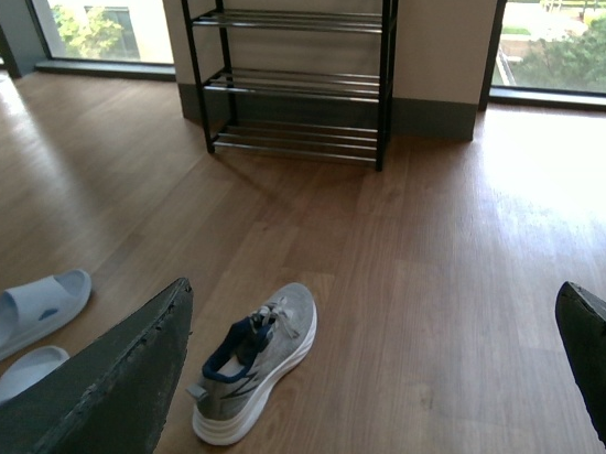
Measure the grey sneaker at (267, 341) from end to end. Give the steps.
Actual span: about 25.5 cm
Edges: (196, 436), (307, 289)
Span in pixels = sqrt((307 - 196)^2 + (436 - 289)^2) = 184 px
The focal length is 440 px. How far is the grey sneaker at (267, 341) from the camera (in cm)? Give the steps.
Depth = focal length * actual span / span in pixels = 440 * 25.5 / 184 = 61.0 cm
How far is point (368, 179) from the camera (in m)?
1.15
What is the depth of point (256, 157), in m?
1.25
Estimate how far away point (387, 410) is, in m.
0.61
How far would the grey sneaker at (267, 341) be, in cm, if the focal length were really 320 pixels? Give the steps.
Depth = focal length * actual span / span in pixels = 320 * 25.5 / 184 = 44.3 cm
